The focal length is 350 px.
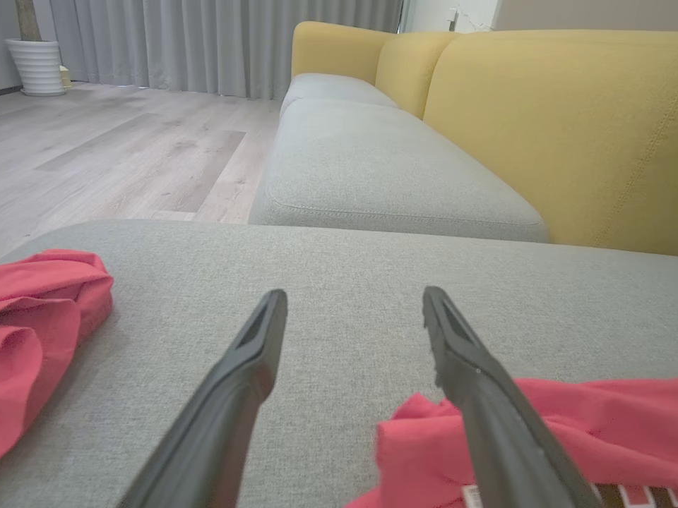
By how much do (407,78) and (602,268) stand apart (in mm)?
1626

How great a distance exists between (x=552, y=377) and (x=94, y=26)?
426.6cm

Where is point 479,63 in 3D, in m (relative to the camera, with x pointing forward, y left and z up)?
(1.064, -0.437, 0.593)

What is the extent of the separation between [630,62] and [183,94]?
11.596 feet

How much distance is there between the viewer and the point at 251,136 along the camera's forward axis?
226.0 cm

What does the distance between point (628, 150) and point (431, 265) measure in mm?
466

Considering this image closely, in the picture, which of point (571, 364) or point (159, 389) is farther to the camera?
point (571, 364)

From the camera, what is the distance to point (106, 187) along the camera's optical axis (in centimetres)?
136.6

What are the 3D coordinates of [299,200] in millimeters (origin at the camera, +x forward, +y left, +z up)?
(590, 66, 90)

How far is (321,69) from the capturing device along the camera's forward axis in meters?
2.64

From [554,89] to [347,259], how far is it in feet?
2.26

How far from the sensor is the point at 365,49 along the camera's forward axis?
2.54m

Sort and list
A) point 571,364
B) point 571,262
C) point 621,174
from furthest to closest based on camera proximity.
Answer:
point 621,174 > point 571,262 > point 571,364

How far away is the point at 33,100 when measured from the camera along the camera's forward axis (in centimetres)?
250.0

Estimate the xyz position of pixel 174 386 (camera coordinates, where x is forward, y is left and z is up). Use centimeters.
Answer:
(21.3, 10.2, -8.3)

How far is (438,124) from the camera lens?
52.44 inches

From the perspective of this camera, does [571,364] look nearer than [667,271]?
Yes

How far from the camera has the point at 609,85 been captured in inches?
23.32

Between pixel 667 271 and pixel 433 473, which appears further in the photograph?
pixel 667 271

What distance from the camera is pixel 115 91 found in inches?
119.81

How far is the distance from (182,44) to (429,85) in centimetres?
276.7

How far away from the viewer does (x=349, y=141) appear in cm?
83.3

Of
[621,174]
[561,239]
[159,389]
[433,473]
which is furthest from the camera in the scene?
[561,239]
